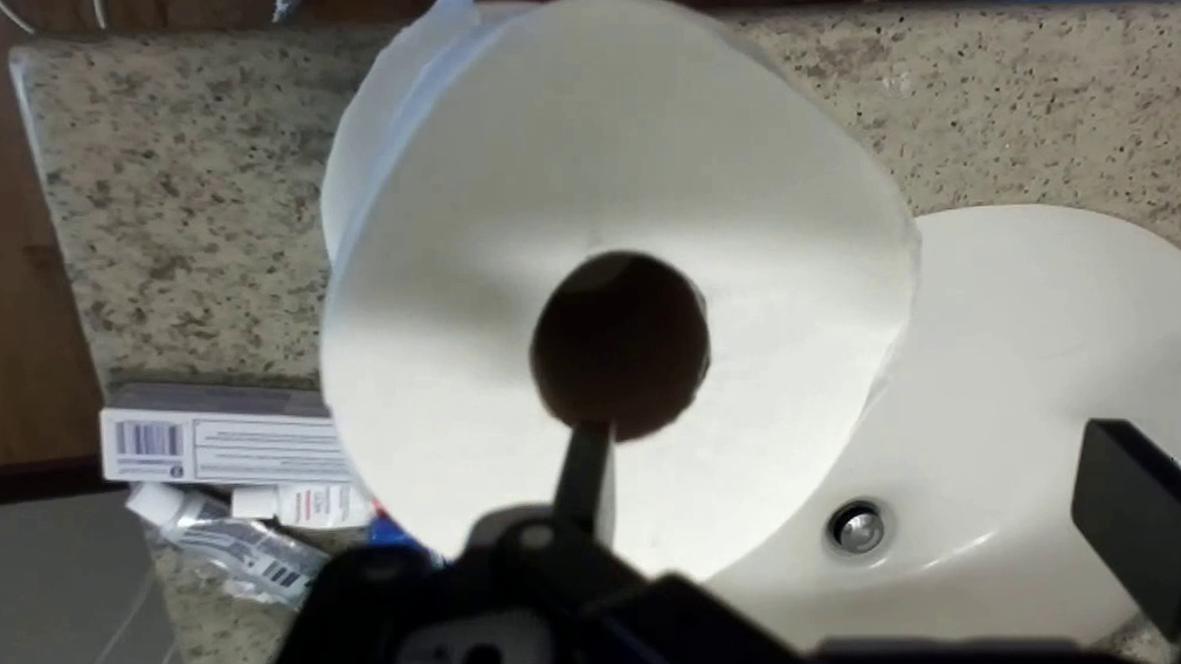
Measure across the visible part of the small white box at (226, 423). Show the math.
True size ≈ 4.2 cm
Edge pixels: (225, 483), (228, 387)
Apparent size = √((228 − 225)² + (483 − 387)²) = 96 px
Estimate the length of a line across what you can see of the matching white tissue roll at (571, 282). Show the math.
True size ≈ 11.7 cm
Edge pixels: (359, 206), (869, 391)
Apparent size = √((869 − 359)² + (391 − 206)²) = 543 px
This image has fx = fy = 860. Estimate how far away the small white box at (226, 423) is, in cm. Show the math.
Distance = focal length × true size / apparent size = 860 × 4.2 / 96 = 37.6 cm
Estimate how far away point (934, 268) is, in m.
0.47
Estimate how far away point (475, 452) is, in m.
0.19
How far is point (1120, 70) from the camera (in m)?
0.43
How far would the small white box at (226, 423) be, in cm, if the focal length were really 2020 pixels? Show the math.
Distance = focal length × true size / apparent size = 2020 × 4.2 / 96 = 88.4 cm
